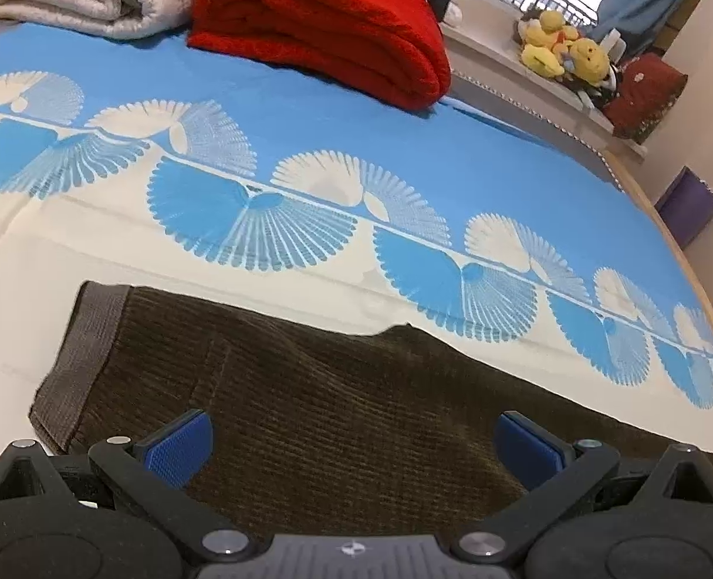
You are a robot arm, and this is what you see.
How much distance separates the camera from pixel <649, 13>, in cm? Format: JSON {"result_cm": 144.0}
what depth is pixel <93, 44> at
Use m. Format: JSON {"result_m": 0.680}
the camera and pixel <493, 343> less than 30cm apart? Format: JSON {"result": false}
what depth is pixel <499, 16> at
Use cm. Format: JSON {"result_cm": 180.1}
